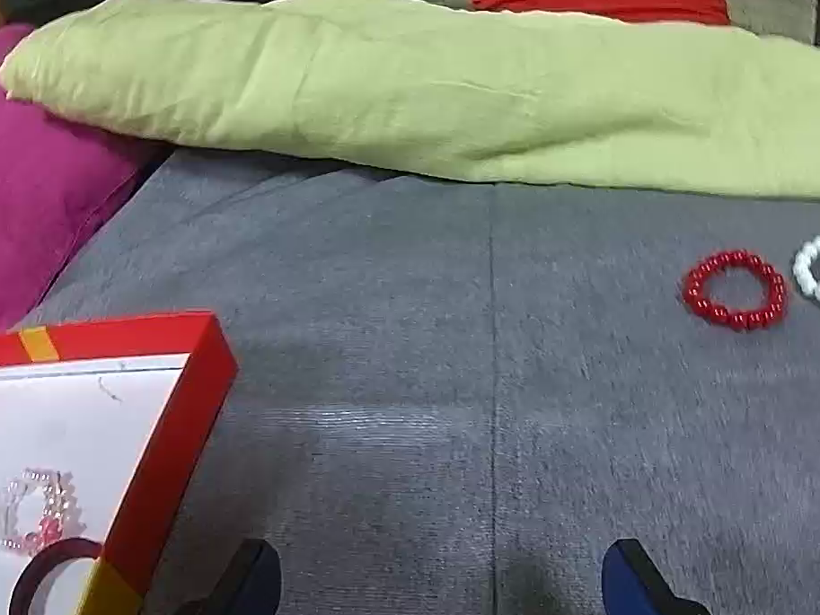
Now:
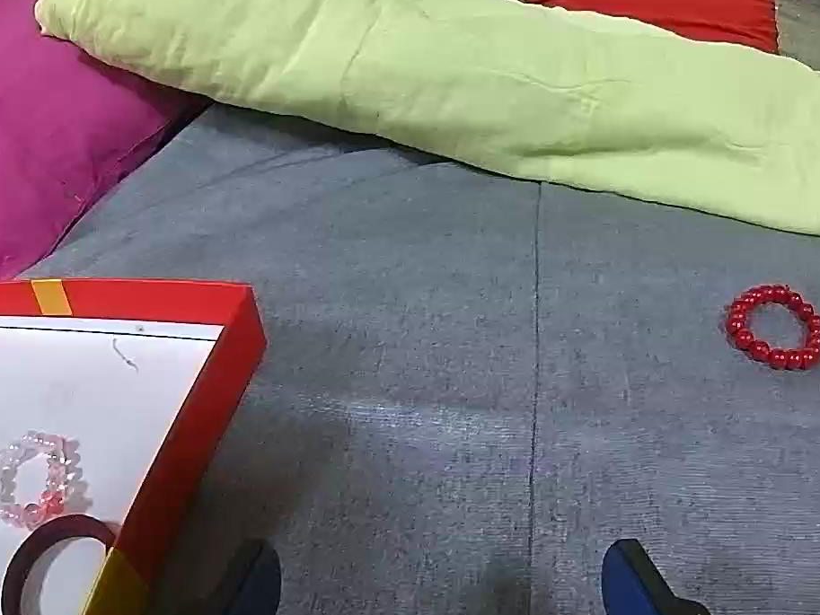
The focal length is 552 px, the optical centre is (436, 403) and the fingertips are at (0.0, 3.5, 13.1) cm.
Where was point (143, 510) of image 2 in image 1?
[125, 526]
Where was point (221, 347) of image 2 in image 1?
[188, 372]
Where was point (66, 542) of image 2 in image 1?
[66, 564]
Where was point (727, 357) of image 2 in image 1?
[685, 325]
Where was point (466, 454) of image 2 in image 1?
[430, 447]
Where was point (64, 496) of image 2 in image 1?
[60, 523]
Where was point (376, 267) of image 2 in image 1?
[340, 283]
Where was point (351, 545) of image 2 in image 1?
[322, 540]
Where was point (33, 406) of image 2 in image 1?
[28, 445]
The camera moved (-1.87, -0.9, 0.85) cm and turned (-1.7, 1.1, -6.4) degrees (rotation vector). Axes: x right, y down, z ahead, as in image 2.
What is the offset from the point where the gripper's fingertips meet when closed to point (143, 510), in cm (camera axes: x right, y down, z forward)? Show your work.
Match in image 1: (125, 526)
Lens distortion: too large to triangulate
Depth ~ 13.8 cm
Right of the camera ~ -8.3 cm
Down from the camera ~ 3.0 cm
From the fingertips = (right, down, depth) - fingertips = (-8.3, 3.0, 13.8) - (0.0, 3.5, 13.1) = (-8.3, -0.5, 0.7) cm
If I closed now, would that point be between the fingertips? no
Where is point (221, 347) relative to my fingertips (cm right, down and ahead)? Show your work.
Match in image 1: (188, 372)
Lens distortion: too large to triangulate
Depth ~ 17.8 cm
Right of the camera ~ -7.4 cm
Down from the camera ~ -1.9 cm
From the fingertips = (right, down, depth) - fingertips = (-7.4, -1.9, 17.8) - (0.0, 3.5, 13.1) = (-7.4, -5.4, 4.7) cm
If I closed now, would that point be between the fingertips? no
